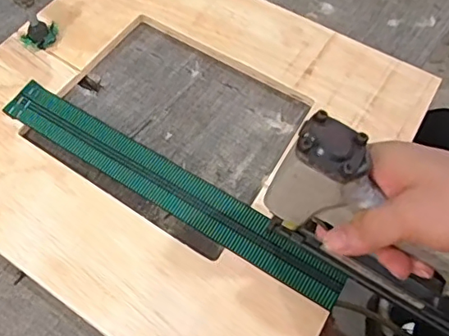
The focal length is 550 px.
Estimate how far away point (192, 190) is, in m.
0.515
